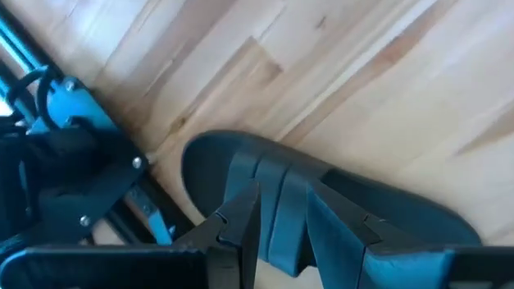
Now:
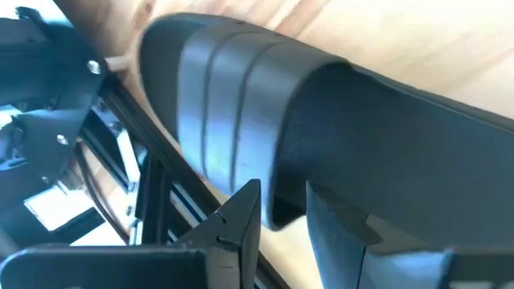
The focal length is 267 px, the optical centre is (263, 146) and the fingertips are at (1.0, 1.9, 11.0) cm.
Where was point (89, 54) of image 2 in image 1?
[133, 154]
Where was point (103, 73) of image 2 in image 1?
[143, 168]
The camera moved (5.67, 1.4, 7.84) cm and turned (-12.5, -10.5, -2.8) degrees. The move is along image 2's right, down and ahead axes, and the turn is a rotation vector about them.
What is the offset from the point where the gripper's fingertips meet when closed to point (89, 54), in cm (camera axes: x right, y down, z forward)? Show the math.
Same point in image 1: (133, 154)
Lens distortion: small
With the camera's turn undone = (133, 154) rotated by (12.5, 10.5, 2.8) degrees = (189, 92)
Disparity in x = 189 - 89 = 100 px
Pixels from centre = 189 - 263 = -74 px
Depth = (focal length * move right - pixels from centre * move ahead) / disparity = (267 * 5.67 - (-74) * 7.84) / 100 = (1513.89 - (-580.16)) / 100 = 2094.05 / 100 = 20.9 cm
Right of the camera ≈ -13.8 cm
Down from the camera ≈ -7.3 cm
Offset = (right, down, depth) - fingertips = (-13.8, -7.3, 20.9) - (1.0, 1.9, 11.0) = (-14.8, -9.2, 9.9) cm
If I closed now, would that point be between the fingertips? no
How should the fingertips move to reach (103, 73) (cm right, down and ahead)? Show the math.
Same point in image 1: (143, 168)
Lens distortion: small
With the camera's turn undone = (143, 168) rotated by (12.5, 10.5, 2.8) degrees = (198, 105)
Disparity in x = 198 - 103 = 95 px
Pixels from centre = 198 - 263 = -65 px
Depth = (focal length * move right - pixels from centre * move ahead) / disparity = (267 * 5.67 - (-65) * 7.84) / 95 = (1513.89 - (-509.6)) / 95 = 2023.49 / 95 = 21.3 cm
Right of the camera ≈ -12.9 cm
Down from the camera ≈ -5.9 cm
Offset = (right, down, depth) - fingertips = (-12.9, -5.9, 21.3) - (1.0, 1.9, 11.0) = (-13.9, -7.8, 10.3) cm
If I closed now, would that point be between the fingertips? no
